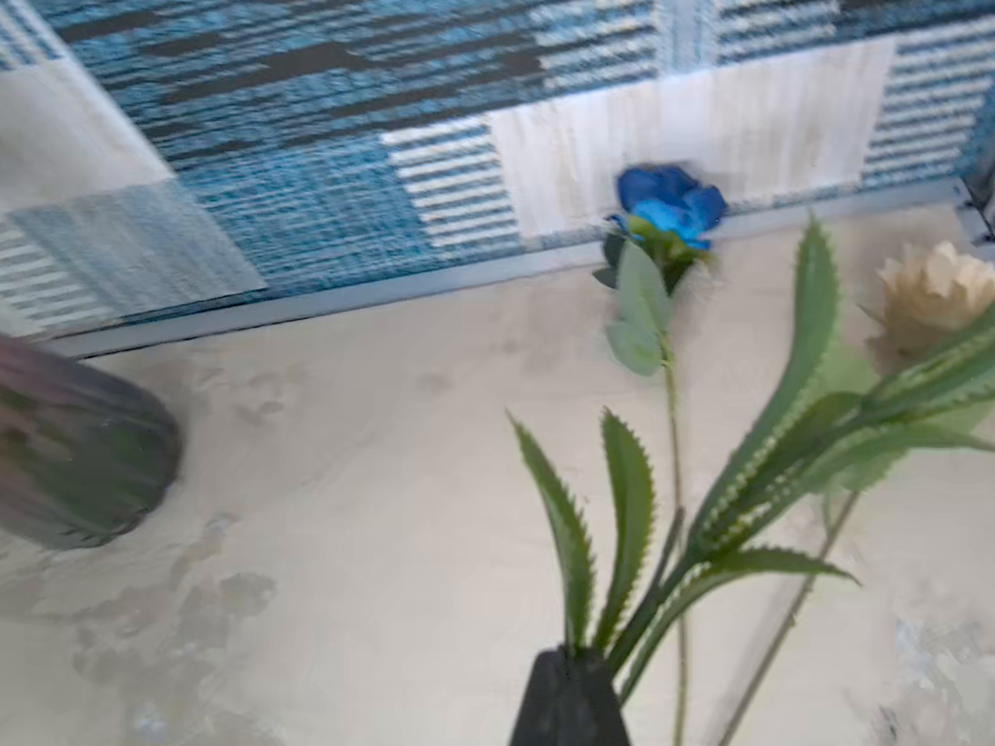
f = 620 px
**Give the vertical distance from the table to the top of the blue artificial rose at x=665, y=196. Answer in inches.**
2 inches

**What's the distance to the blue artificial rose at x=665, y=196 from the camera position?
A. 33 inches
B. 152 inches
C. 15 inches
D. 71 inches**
C. 15 inches

